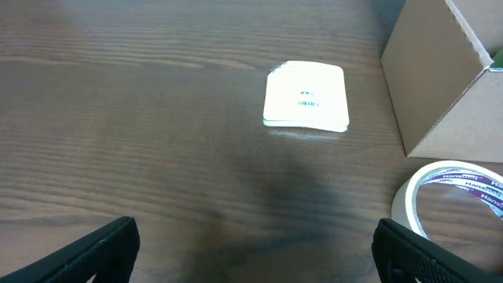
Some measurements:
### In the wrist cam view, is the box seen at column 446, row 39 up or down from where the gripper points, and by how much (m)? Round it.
up by 0.06

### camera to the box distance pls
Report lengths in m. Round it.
0.18

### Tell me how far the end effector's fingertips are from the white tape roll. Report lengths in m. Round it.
0.19

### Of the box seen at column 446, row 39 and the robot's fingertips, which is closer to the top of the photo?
the box seen at column 446, row 39

